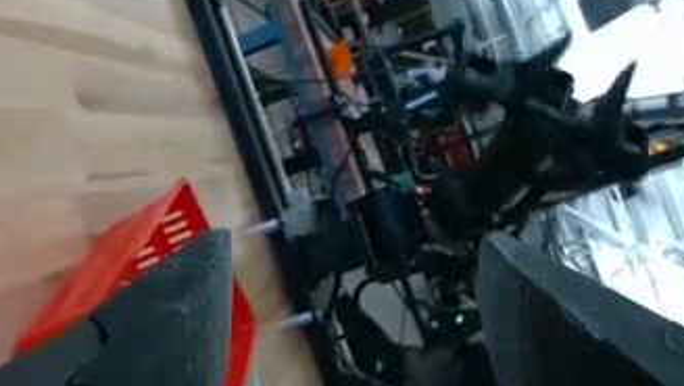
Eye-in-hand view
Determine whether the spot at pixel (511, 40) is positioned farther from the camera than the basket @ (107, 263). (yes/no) yes
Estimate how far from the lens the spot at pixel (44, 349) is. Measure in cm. 6.7 cm
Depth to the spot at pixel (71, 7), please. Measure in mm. 451 mm
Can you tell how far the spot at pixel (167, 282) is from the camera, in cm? 8.5 cm
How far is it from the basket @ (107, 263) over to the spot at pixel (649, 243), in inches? 175.5 in
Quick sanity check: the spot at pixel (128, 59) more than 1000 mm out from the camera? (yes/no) no
